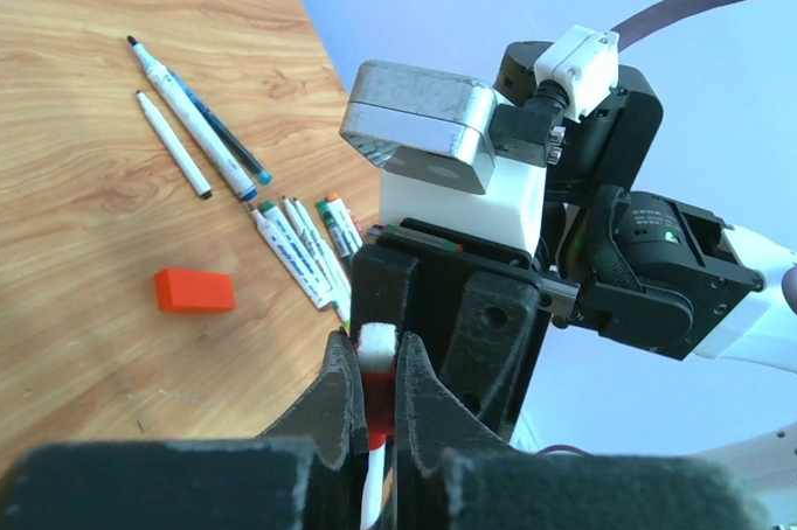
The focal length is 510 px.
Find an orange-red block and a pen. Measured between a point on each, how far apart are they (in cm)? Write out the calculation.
Orange-red block: at (194, 291), depth ≈ 31.7 cm
Pen: at (157, 72), depth ≈ 35.7 cm
Difference across the image ≈ 16.1 cm
Depth difference = 35.7 - 31.7 = 4.0 cm
Distance = √(difference across the image² + depth difference²) = √(16.1² + 4.0²) = 16.6 cm
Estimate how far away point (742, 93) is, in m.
0.559
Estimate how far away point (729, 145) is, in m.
0.580
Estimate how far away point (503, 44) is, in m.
0.623
